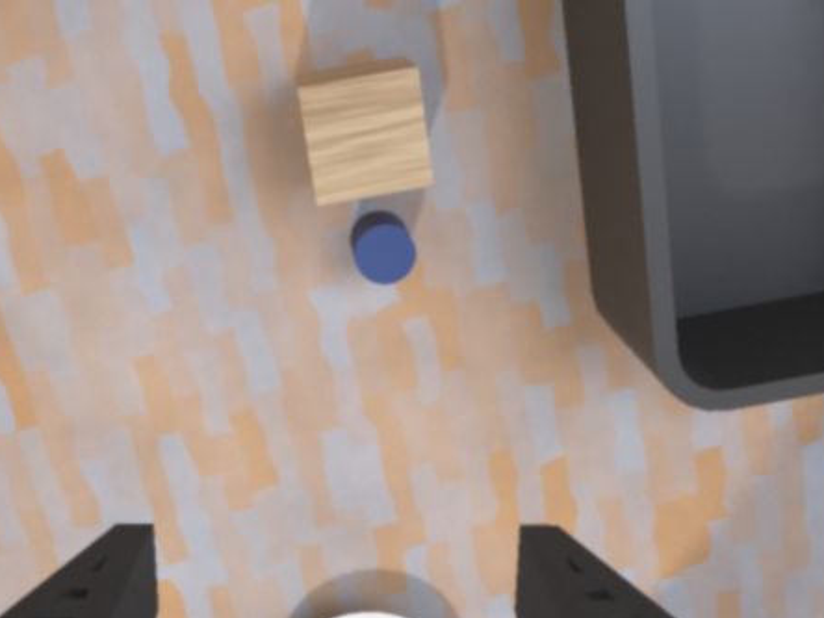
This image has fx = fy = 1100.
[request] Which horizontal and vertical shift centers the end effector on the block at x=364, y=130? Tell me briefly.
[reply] 9 mm to the right and 9 mm up, then it's aligned.
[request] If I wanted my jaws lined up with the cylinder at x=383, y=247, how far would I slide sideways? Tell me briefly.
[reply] 17 mm to the right or so.
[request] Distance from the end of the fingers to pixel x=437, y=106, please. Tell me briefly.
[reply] 305 mm.
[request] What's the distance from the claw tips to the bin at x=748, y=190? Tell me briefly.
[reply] approx 344 mm
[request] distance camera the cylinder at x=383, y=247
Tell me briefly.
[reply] It's roughly 393 mm from the lens.
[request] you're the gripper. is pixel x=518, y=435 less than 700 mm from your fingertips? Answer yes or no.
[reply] yes
